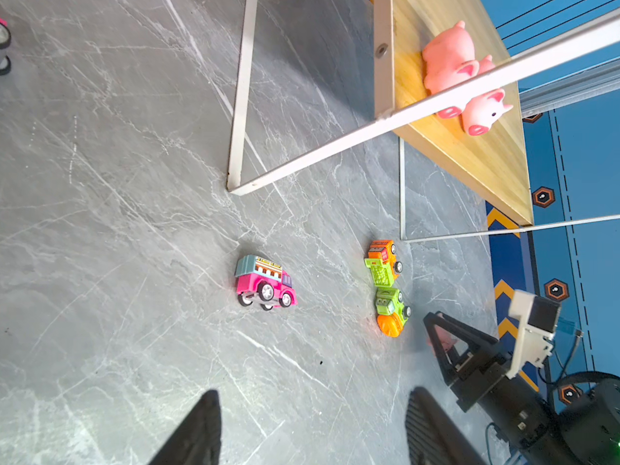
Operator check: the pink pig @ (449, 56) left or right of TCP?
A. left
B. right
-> B
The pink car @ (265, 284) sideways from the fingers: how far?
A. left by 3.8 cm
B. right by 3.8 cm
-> A
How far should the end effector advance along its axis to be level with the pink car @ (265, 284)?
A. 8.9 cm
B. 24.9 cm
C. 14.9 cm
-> C
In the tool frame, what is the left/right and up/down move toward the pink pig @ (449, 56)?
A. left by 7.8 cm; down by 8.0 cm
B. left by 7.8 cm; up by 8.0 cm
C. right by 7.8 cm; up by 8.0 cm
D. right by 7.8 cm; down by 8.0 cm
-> C
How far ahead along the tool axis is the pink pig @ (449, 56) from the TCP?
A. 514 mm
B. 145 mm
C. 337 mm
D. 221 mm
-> B
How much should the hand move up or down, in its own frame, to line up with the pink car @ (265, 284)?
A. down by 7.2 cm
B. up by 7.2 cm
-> A
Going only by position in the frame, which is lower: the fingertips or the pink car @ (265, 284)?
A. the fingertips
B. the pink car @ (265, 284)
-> A
